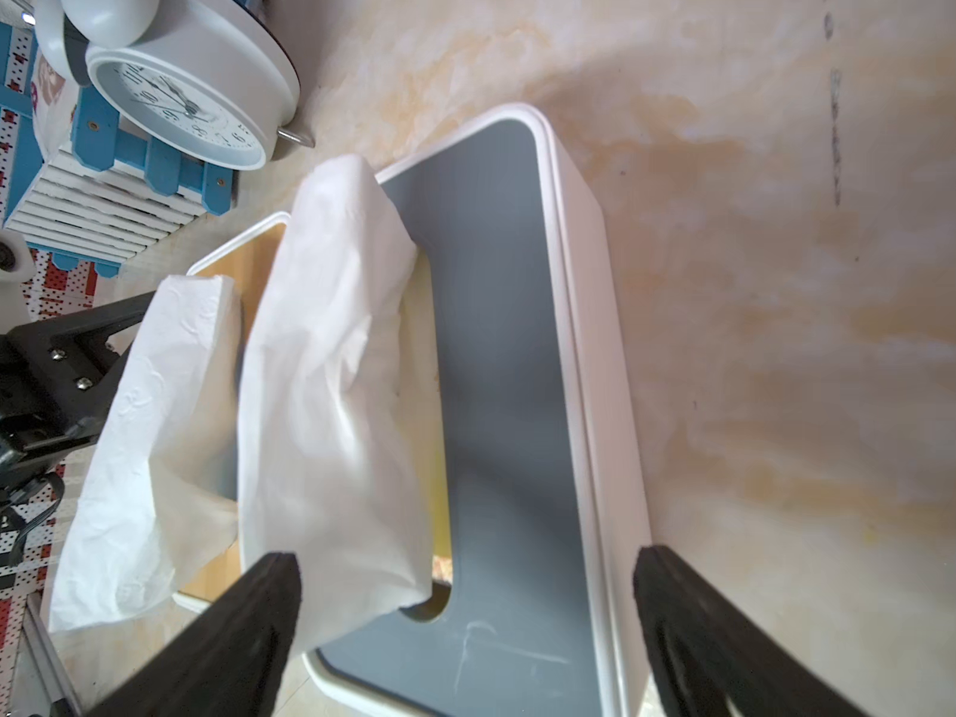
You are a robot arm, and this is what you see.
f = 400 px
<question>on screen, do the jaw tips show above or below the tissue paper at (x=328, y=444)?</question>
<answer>The jaw tips appear below the tissue paper at (x=328, y=444) in the picture.</answer>
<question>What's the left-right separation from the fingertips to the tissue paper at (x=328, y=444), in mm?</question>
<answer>35 millimeters to the left, more or less.</answer>
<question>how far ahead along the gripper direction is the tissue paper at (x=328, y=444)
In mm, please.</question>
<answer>21 millimeters.</answer>
